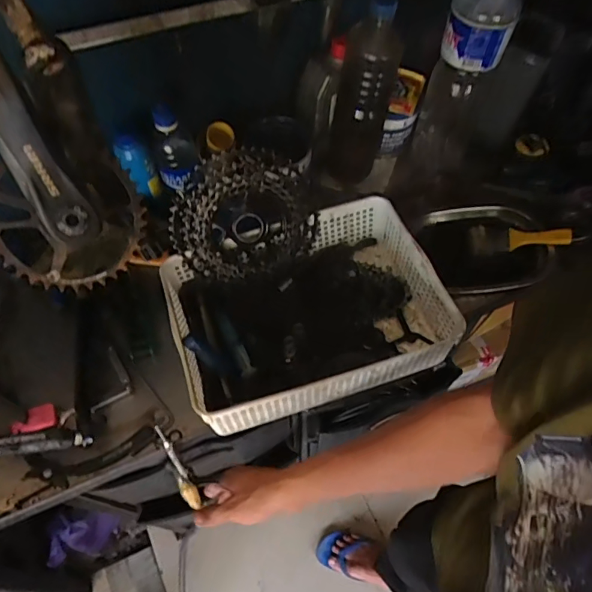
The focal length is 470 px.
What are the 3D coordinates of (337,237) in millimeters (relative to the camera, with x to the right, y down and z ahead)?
(62, -86, 711)

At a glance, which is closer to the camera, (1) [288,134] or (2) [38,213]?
(2) [38,213]

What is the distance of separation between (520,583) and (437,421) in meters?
0.147

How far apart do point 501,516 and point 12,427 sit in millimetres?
557

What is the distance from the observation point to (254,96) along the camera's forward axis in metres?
0.695

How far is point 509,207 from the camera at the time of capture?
0.744 meters

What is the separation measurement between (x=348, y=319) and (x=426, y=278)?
11.6 cm

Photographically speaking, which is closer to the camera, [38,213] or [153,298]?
[38,213]

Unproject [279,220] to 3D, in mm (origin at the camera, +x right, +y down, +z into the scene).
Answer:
(-22, -99, 641)

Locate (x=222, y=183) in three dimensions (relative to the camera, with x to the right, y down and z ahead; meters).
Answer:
(-0.092, -0.138, 0.600)

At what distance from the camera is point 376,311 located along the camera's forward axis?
2.112 feet

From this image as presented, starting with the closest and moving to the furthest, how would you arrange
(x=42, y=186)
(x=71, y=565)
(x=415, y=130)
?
(x=42, y=186)
(x=415, y=130)
(x=71, y=565)

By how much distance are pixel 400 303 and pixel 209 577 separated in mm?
1031

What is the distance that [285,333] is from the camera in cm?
64.4

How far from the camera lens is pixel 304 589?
4.087ft

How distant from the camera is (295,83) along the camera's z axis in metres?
0.691

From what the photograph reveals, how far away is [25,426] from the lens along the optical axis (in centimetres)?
57.3

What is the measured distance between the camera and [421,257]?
604 mm

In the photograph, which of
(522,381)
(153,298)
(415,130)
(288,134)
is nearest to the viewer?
(522,381)

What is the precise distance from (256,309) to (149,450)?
22.9 cm

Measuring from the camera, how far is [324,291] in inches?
26.75

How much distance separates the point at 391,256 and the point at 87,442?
483 millimetres

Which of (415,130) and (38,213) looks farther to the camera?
(415,130)
